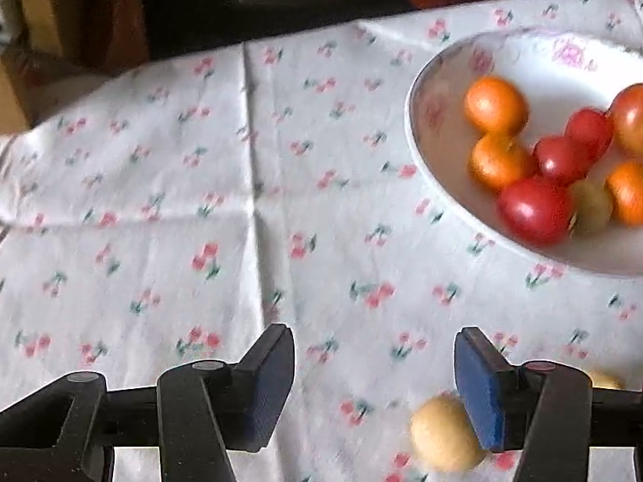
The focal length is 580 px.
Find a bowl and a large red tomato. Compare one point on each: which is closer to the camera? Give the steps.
Bowl: at (564, 71), depth ≈ 33.8 cm
Large red tomato: at (534, 206), depth ≈ 24.3 cm
Compare the depths: 24.3 < 33.8
Closer: large red tomato
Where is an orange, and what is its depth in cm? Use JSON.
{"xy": [638, 192], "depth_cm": 25.6}
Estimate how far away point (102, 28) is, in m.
0.37
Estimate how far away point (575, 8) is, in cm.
37.8
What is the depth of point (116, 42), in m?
0.37
